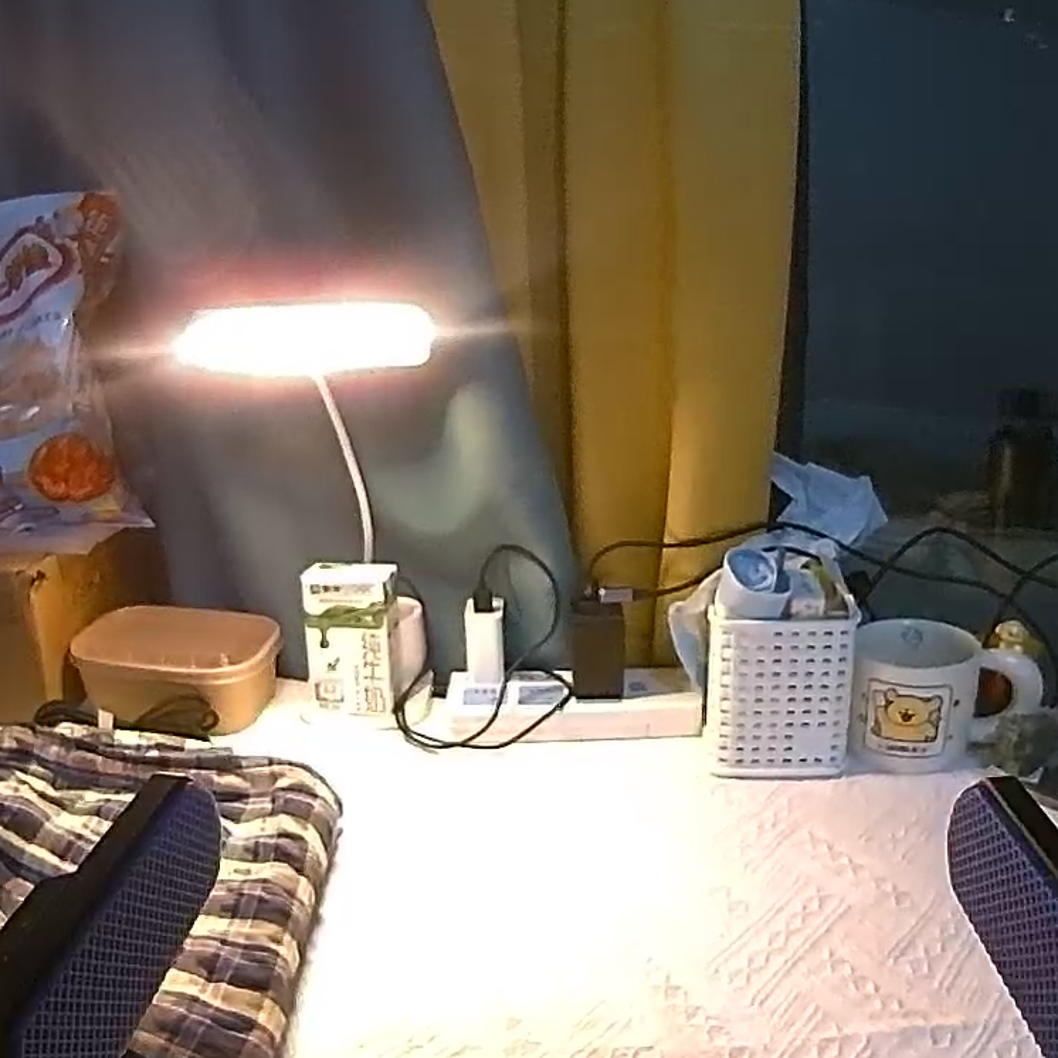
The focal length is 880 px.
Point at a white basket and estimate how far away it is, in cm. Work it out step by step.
Location: (777, 718)
Edge pixels: (709, 692), (851, 692)
Apparent size = 851 - 709 = 142 px
Real size ≈ 9.3 cm
Distance from the camera = focal length × real size / apparent size = 880 × 9.3 / 142 = 57.6 cm
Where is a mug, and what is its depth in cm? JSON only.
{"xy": [919, 718], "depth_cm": 53.6}
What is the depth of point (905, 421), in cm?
71.6
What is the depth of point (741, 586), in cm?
52.1
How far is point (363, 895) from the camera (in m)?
0.43
